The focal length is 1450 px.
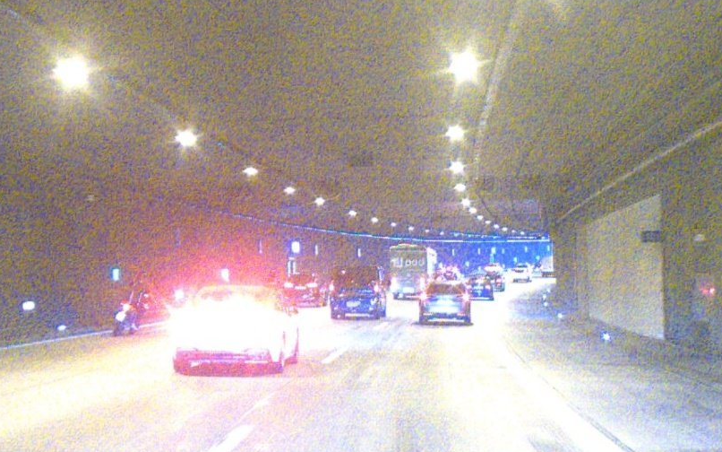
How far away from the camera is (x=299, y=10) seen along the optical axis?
20251 millimetres

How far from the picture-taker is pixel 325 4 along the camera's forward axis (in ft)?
64.3

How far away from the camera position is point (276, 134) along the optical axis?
1450 inches

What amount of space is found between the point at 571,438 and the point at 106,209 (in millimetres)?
34811

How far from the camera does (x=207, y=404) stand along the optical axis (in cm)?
1781

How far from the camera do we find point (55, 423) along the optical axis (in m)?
15.4

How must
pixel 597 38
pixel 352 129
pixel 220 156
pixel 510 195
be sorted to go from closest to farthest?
pixel 597 38
pixel 352 129
pixel 220 156
pixel 510 195

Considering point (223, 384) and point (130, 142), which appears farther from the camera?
point (130, 142)

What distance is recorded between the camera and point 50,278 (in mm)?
40711

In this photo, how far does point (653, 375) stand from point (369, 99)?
928 cm

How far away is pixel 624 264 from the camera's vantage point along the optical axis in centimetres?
4062

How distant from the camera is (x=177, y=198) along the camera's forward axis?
58660 mm

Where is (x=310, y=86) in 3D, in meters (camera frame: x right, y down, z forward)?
(-0.97, -2.56, 28.09)

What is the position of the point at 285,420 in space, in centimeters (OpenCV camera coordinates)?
(-84, 205, 1606)

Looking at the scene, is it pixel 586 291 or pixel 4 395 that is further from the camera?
pixel 586 291

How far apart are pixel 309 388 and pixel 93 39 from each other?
6.16m

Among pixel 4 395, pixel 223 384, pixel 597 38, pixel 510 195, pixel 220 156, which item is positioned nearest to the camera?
pixel 4 395

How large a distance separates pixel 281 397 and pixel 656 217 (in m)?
17.5

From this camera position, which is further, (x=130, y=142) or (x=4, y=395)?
(x=130, y=142)

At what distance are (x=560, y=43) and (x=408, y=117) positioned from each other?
10.4 metres

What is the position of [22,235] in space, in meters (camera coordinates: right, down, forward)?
(-8.85, 0.25, 38.44)

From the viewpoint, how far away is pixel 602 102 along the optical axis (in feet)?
105

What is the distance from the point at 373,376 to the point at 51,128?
46.1 ft
